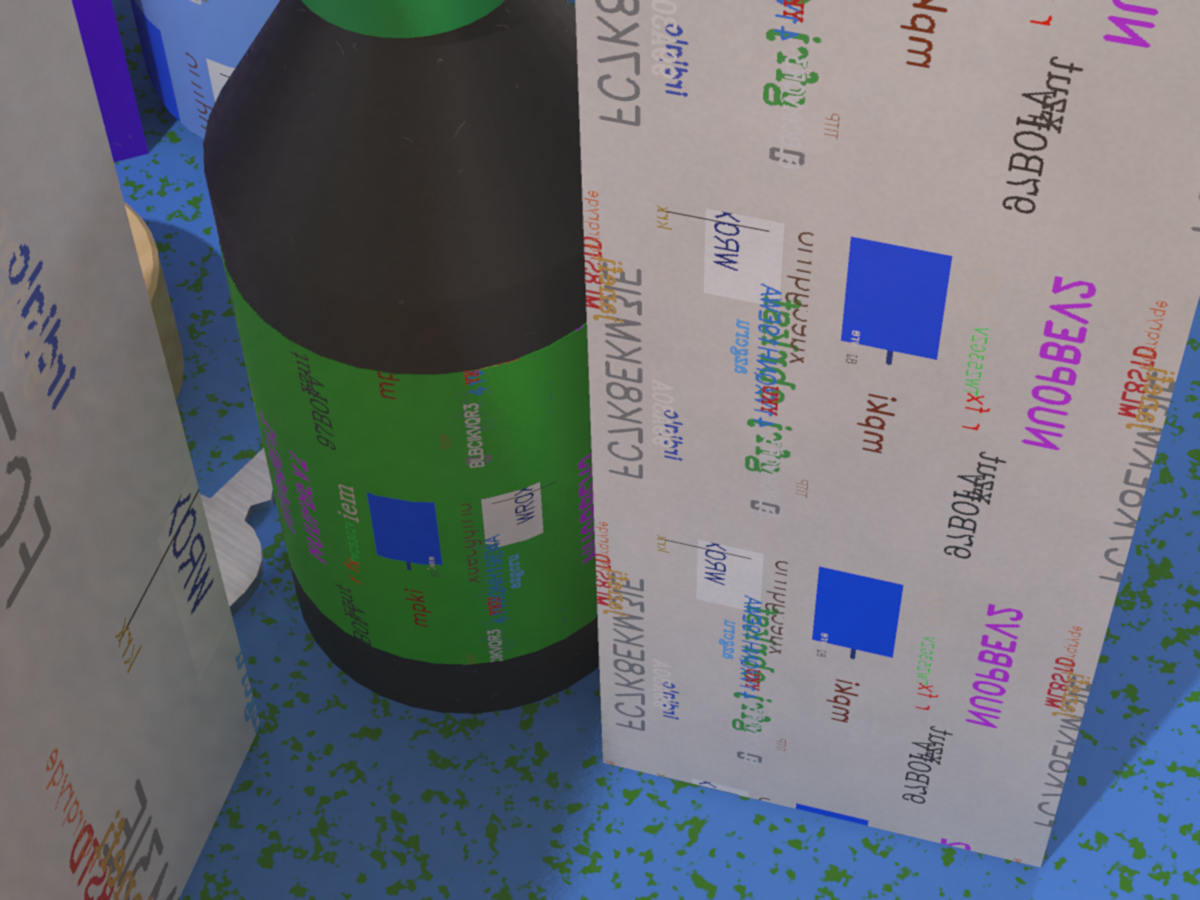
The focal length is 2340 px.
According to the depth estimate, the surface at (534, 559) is 34.7 centimeters from the camera.
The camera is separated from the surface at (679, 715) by 35.2 centimeters.
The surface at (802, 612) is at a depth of 32.1 centimeters.
